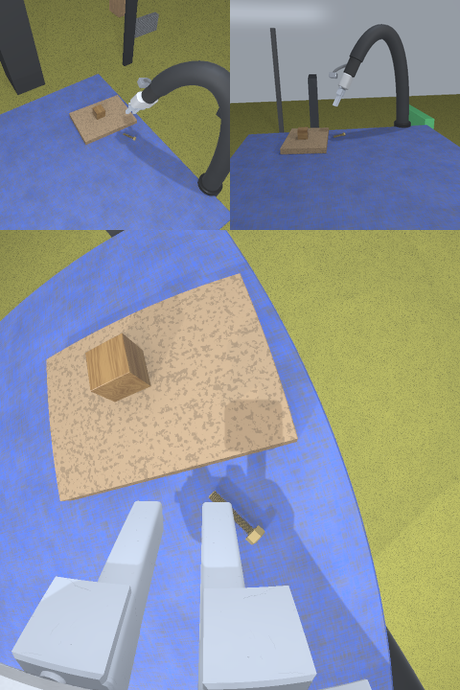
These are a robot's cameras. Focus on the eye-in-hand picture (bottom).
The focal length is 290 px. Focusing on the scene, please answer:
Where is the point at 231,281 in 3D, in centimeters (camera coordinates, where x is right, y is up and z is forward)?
(0.5, 18.5, 26.2)

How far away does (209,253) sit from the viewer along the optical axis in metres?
0.297

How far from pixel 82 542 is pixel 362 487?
0.863 m

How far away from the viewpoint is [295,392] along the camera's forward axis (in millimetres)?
269

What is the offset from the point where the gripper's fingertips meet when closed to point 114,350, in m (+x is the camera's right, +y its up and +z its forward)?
(-0.081, 0.124, 0.107)

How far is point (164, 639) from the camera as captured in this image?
27.7 cm

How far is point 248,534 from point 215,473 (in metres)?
0.067

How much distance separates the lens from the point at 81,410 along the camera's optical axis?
285 millimetres

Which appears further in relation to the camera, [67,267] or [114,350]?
[67,267]

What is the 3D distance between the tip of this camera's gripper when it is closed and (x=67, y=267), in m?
0.468

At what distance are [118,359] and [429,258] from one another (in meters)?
1.464

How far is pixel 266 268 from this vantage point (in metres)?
1.013

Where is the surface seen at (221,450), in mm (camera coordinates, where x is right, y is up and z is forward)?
(-7, 9, 253)

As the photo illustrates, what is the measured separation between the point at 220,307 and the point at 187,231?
0.170 m

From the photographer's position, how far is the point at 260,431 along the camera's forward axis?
24.8 centimetres

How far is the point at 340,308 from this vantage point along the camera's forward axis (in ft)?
3.115

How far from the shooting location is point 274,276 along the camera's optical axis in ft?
3.297

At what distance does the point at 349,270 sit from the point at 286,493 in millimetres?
1149

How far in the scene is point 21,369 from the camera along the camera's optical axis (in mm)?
344

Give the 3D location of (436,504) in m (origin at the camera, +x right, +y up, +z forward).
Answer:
(0.737, -0.155, 0.845)

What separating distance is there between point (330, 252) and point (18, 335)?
3.936ft
